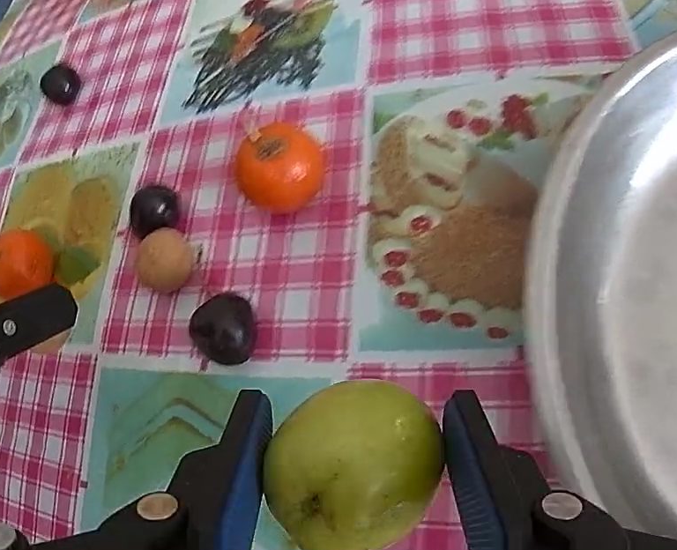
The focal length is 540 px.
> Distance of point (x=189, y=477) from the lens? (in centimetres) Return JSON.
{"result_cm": 8.4}
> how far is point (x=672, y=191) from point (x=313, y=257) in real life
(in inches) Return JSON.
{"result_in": 5.6}
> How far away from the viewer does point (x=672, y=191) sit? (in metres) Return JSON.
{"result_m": 0.171}
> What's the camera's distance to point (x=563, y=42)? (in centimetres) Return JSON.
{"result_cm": 21.1}
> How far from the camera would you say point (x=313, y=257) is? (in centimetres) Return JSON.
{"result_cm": 21.5}
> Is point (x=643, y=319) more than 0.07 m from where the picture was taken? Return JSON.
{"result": true}
